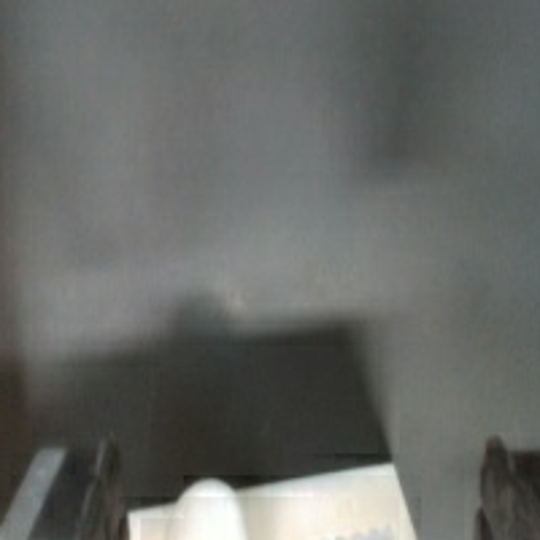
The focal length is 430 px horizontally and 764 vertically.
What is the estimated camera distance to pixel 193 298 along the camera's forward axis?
0.10 m

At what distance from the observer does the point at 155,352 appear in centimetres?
10.7

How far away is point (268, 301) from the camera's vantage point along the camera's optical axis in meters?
0.11

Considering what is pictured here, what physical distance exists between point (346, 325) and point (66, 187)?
70 mm

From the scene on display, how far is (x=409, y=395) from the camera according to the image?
0.406 feet

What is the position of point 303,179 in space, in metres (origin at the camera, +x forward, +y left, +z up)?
(0.099, -0.008, 0.012)

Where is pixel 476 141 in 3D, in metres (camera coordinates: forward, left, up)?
(0.102, -0.050, 0.017)

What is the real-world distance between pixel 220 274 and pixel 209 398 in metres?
0.02

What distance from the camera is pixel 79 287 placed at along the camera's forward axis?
0.10m

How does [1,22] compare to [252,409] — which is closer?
[1,22]

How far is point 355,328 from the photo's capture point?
0.374 ft

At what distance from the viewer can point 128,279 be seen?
0.329 feet

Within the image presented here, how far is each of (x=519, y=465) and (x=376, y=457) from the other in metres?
0.05

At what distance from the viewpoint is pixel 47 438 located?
0.364ft

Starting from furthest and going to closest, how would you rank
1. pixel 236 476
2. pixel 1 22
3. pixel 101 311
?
pixel 236 476
pixel 101 311
pixel 1 22

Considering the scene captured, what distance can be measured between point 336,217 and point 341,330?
0.064ft

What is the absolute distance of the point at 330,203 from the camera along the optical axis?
4.00 inches

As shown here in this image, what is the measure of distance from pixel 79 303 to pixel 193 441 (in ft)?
0.12

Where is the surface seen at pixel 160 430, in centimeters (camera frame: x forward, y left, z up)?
(11.5, 2.9, -2.4)

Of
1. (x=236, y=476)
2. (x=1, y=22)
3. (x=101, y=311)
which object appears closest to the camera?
(x=1, y=22)

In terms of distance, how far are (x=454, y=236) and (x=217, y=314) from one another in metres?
0.06

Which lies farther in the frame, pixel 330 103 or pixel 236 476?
pixel 236 476

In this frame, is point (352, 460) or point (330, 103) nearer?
point (330, 103)
